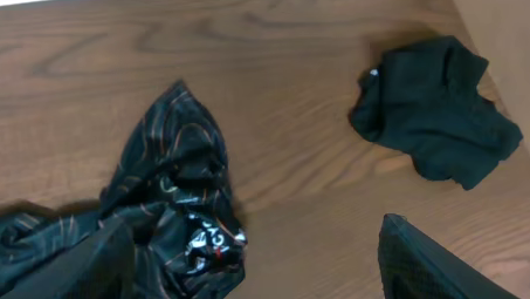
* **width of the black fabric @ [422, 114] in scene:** 8.6 inches
